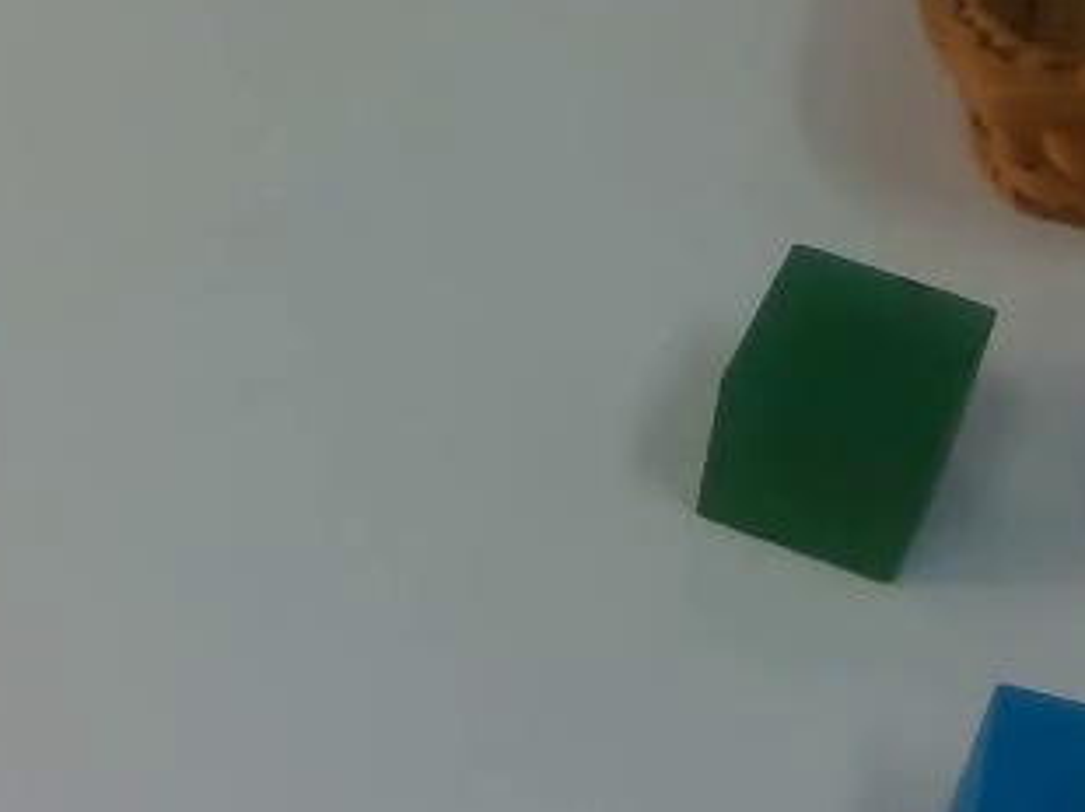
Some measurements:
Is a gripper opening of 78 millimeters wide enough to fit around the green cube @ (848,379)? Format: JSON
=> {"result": true}
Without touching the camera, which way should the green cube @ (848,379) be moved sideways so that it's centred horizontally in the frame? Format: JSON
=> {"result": "left"}
